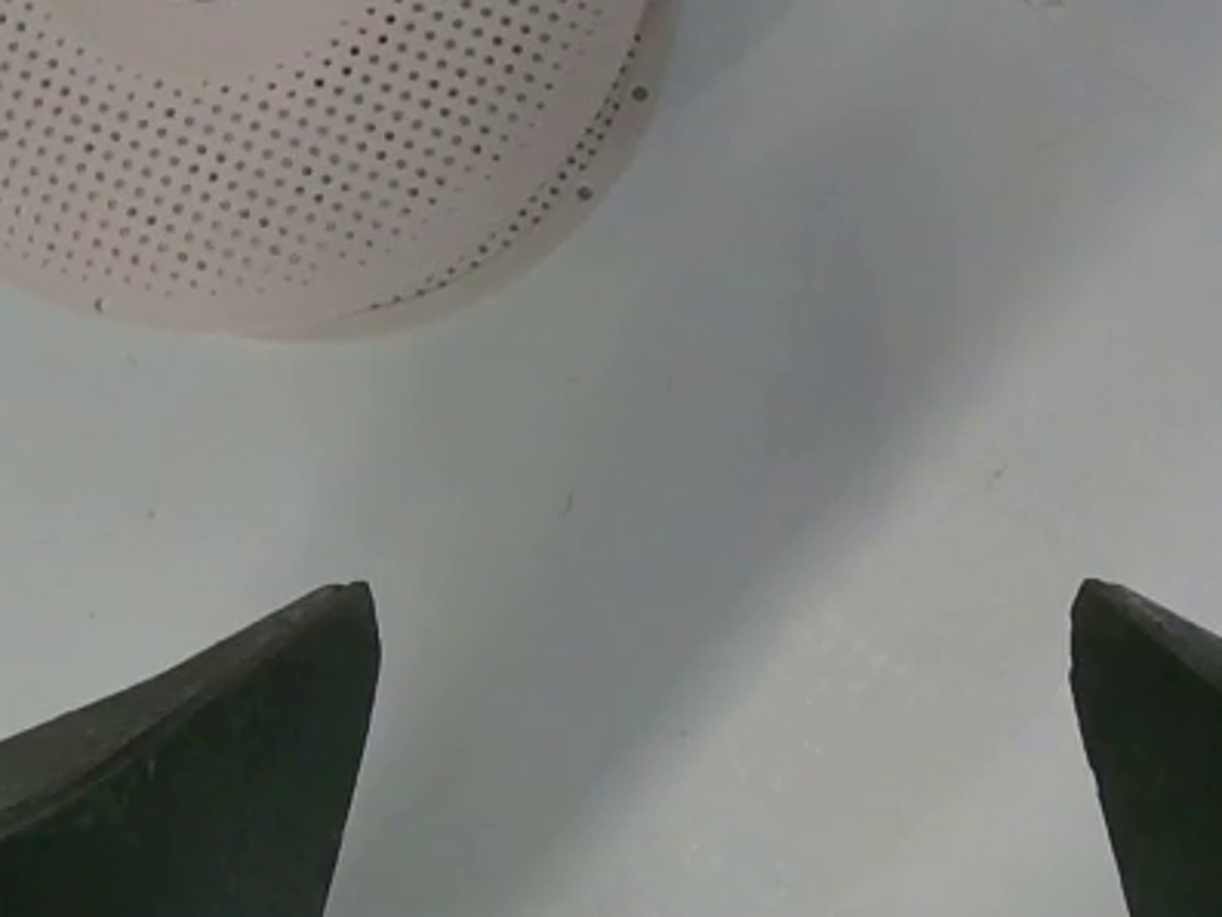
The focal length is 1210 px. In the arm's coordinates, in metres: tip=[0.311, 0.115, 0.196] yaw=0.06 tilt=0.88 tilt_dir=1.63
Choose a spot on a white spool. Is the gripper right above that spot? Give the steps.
White spool: at (217, 23)
Where the gripper would land: (722, 522)
Offset right in the picture ≈ -0.108 m
Offset up in the picture ≈ 0.113 m
Picture right, in the arm's axes = (cos(yaw), sin(yaw)) = (cos(0.06), sin(0.06)) = (0.998, 0.060)
Picture up, in the arm's axes = (-sin(yaw), cos(yaw)) = (-0.060, 0.998)
Move = offset right × picture right + offset up × picture up = -0.108 × (0.998, 0.060) + 0.113 × (-0.060, 0.998) = (-0.115, 0.106) m
Goal = tip + move = (0.311, 0.115) + (-0.115, 0.106) = (0.196, 0.221) m
Distance to move = √((-0.115)² + 0.106²) = 0.156 m
Lined up (within 0.02 m)? 0.156 ≥ 0.02, so no
